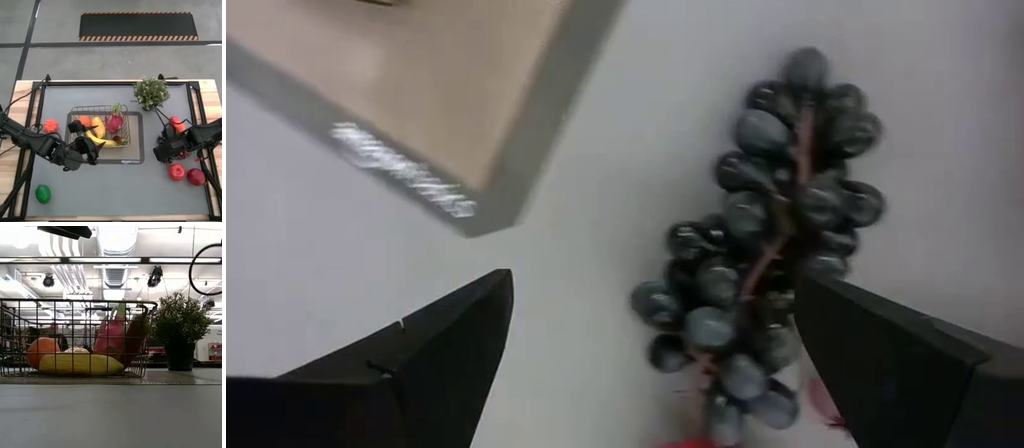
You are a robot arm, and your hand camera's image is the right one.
### How far away is the dark grapes @ (762,274) from the hand's fingertips, in cm?
approximately 5.7 cm

